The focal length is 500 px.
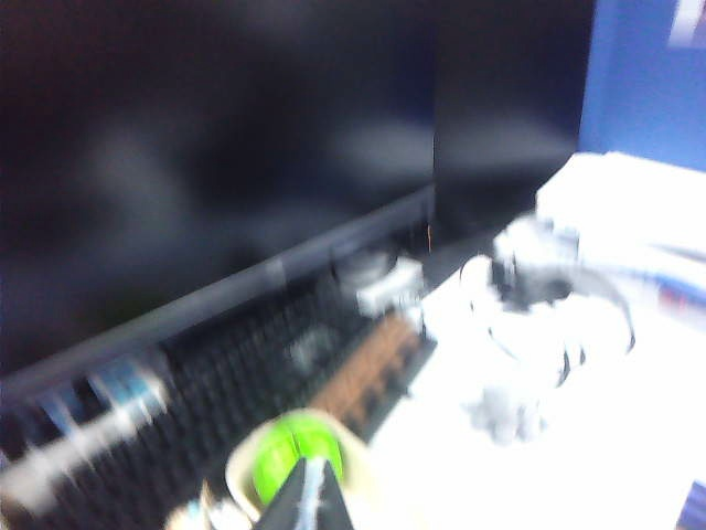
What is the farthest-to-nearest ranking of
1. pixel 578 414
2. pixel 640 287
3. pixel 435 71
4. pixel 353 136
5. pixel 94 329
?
1. pixel 640 287
2. pixel 435 71
3. pixel 353 136
4. pixel 578 414
5. pixel 94 329

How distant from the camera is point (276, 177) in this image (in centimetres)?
54.8

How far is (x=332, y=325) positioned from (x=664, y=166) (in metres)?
0.647

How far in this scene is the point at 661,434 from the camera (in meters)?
0.528

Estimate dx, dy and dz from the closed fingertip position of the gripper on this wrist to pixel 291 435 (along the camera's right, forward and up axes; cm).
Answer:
(-5.4, 35.5, -11.4)

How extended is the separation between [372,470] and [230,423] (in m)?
0.153

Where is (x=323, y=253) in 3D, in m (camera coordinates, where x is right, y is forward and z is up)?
(-0.050, 0.638, 0.017)

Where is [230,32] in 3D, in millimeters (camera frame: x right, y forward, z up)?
(-120, 457, 212)

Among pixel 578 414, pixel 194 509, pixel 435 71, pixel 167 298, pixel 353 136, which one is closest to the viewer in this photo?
pixel 194 509

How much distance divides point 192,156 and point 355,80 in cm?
22.2

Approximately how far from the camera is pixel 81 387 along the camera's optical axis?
1.699 feet

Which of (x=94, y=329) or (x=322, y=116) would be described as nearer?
(x=94, y=329)

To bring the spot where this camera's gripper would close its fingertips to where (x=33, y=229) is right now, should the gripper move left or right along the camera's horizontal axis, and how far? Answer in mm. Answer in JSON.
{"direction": "left", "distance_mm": 246}

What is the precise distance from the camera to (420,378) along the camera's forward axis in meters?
0.613

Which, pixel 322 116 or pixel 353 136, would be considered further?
pixel 353 136

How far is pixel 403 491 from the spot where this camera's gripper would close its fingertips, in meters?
0.375

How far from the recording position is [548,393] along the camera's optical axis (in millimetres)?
583

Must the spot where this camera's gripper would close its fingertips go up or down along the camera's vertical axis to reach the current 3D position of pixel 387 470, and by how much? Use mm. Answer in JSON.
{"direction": "down", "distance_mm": 143}

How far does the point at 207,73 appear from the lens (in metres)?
0.453

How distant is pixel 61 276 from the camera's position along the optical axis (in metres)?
0.416

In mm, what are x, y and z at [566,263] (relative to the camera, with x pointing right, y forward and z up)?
(327, 806, 5)

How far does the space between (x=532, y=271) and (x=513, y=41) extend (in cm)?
33.9

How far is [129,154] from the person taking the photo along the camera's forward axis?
0.425 metres

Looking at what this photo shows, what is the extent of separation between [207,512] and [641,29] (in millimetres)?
908

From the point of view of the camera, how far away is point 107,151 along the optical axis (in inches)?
16.20

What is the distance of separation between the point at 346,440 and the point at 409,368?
0.137 meters

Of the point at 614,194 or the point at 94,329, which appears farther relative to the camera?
the point at 614,194
